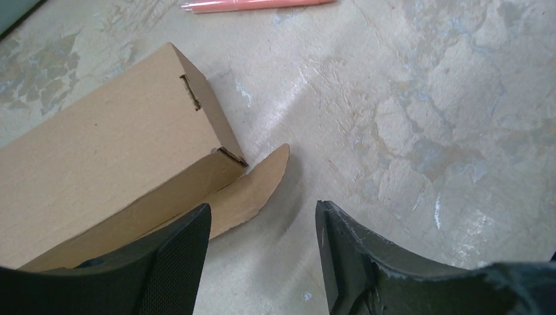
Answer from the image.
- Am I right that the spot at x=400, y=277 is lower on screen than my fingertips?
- Yes.
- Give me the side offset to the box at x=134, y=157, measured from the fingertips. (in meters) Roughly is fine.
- Left: 0.08 m.
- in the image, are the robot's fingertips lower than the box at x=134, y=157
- Yes.
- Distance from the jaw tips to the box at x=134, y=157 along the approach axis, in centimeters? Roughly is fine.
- 4 cm.
